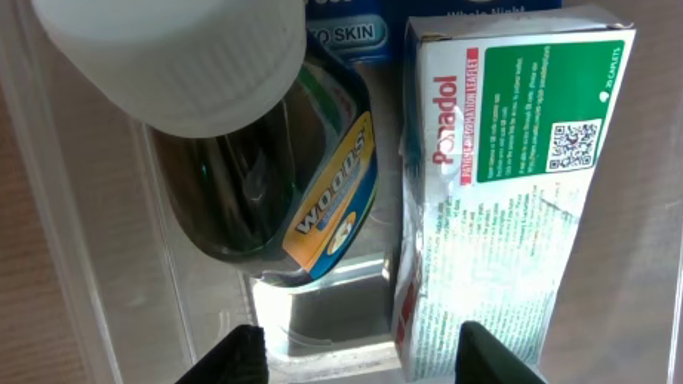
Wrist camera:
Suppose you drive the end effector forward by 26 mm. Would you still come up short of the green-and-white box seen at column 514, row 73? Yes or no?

yes

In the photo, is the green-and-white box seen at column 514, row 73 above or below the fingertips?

above

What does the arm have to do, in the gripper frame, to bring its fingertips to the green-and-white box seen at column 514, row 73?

right 3.9 cm / up 4.5 cm / forward 4.1 cm

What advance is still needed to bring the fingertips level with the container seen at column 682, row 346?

9.0 cm

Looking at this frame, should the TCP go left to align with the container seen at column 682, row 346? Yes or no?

no

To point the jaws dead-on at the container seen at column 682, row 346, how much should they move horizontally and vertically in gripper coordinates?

right 15.1 cm / down 9.1 cm

